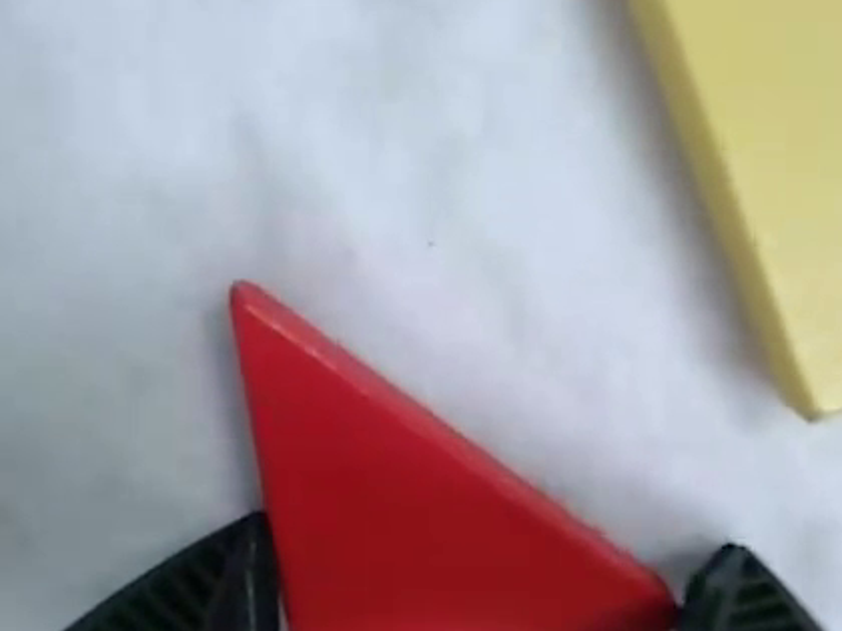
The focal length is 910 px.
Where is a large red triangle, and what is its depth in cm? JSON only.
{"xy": [462, 617], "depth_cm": 11.3}
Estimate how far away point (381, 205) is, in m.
0.10
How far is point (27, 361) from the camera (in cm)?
11.3
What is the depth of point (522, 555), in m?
0.11
